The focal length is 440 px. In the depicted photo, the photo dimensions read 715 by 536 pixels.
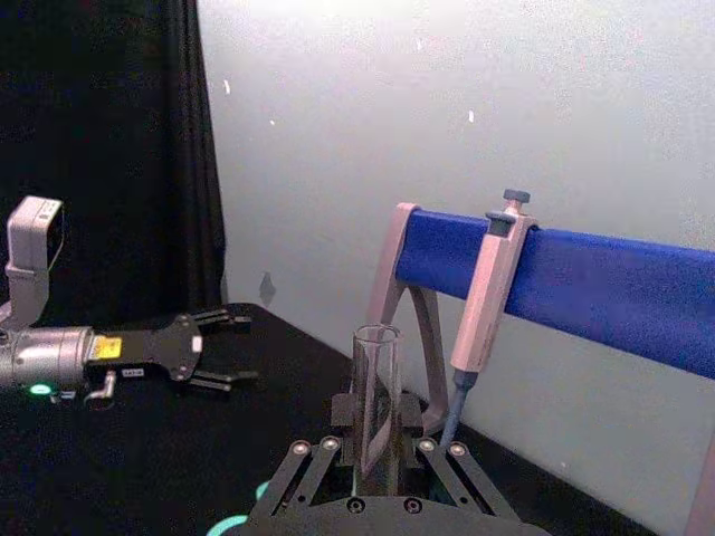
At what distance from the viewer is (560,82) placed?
395 millimetres

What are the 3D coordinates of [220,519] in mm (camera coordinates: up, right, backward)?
(-227, -121, -394)

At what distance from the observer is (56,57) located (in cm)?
80.1

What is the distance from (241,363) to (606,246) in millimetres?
560

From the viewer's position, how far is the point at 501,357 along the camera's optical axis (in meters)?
0.487

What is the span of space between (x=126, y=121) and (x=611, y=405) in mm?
963

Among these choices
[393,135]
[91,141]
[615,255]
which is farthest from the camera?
[91,141]

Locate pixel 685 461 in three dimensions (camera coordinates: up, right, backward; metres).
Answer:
(-0.161, 0.275, -0.363)

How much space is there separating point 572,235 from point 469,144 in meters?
0.212

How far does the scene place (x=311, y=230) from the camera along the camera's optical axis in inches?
29.64

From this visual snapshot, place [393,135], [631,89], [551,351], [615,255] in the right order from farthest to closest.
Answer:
[393,135] > [551,351] > [631,89] > [615,255]

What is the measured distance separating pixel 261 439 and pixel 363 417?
0.414 meters

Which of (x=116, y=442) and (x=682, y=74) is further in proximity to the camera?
(x=116, y=442)

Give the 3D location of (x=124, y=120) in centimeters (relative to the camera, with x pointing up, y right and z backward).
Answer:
(30.4, -47.2, -89.4)

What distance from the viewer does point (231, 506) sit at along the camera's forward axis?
0.410 metres

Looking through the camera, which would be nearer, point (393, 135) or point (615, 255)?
point (615, 255)

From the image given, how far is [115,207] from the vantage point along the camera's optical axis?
0.916m

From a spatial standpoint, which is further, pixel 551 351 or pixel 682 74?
pixel 551 351

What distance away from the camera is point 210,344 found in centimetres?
76.6

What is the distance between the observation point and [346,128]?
0.638 meters

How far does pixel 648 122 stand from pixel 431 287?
21.7 cm

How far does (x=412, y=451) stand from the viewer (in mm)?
137

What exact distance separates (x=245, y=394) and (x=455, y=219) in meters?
0.393
